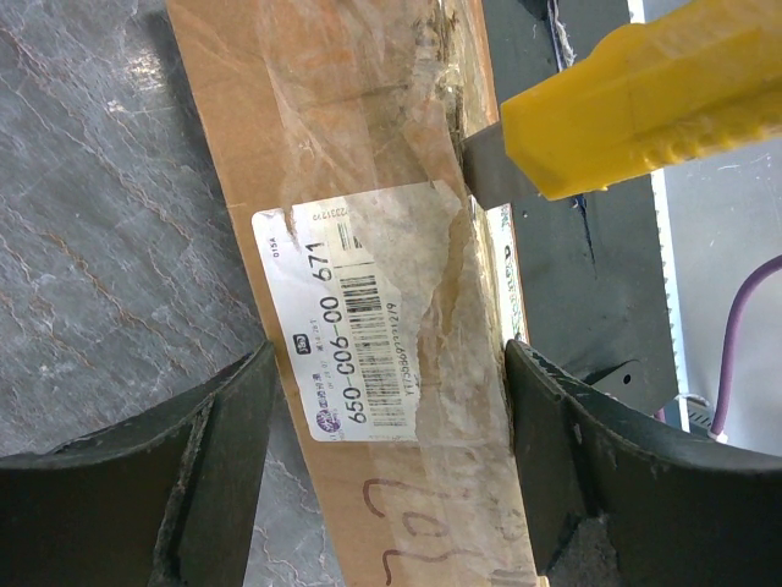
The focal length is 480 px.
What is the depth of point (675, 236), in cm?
29.5
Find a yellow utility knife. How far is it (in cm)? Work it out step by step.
Position in the image: (677, 88)
Endpoints: (607, 37), (648, 172)
Size in pixels = √((648 − 607)² + (172 − 37)²) = 141 px
Actual size ≈ 2.7 cm
Depth = focal length × actual size ÷ size in pixels = 480 × 2.7 ÷ 141 = 9.2 cm
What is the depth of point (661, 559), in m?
0.064
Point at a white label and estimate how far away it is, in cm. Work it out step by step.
Position in the image: (335, 305)
Endpoints: (309, 203), (377, 439)
Size in pixels = √((377 − 309)² + (439 − 203)²) = 246 px
Actual size ≈ 7.3 cm
Depth = focal length × actual size ÷ size in pixels = 480 × 7.3 ÷ 246 = 14.2 cm
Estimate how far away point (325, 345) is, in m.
0.139
